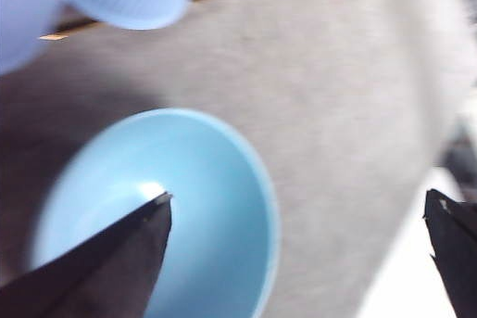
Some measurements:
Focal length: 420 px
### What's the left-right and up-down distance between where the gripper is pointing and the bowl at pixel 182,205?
6.9 centimetres to the left, 7.0 centimetres down.

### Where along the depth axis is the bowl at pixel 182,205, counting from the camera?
24.4 centimetres.

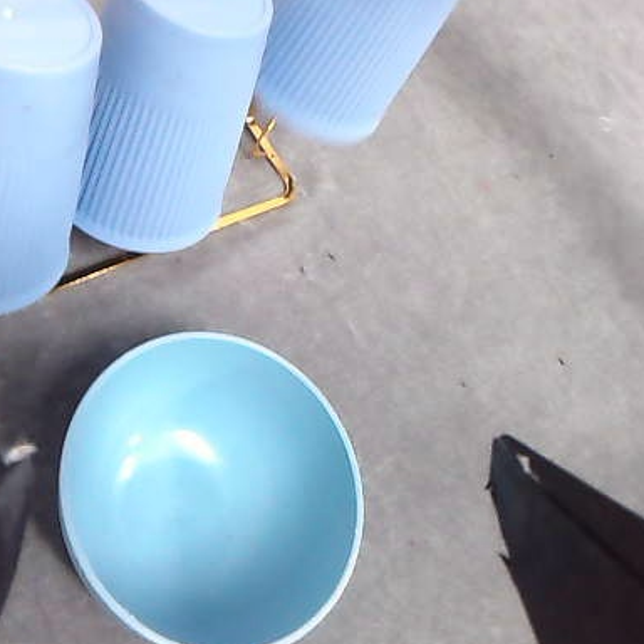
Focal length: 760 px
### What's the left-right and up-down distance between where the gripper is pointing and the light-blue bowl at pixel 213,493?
2.2 centimetres to the left, 13.0 centimetres down.

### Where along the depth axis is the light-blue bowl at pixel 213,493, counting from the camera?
32.9 centimetres.

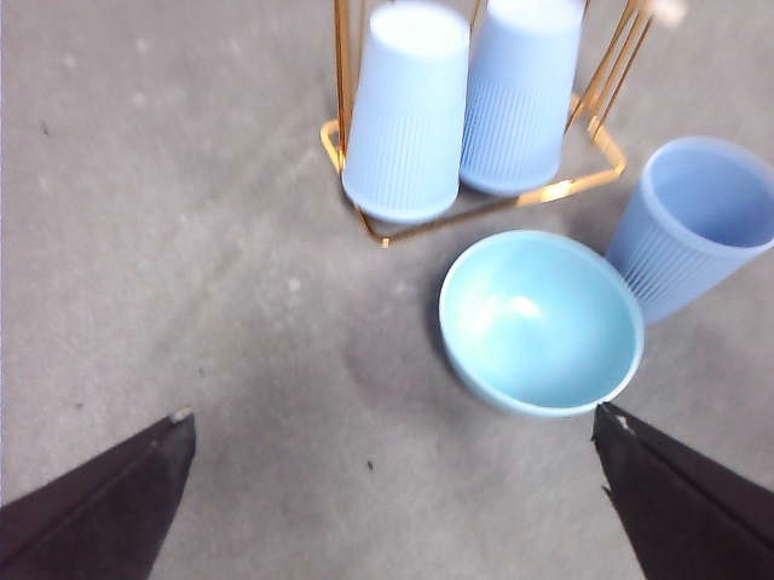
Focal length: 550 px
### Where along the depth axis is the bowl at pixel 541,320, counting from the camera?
37.7 centimetres.

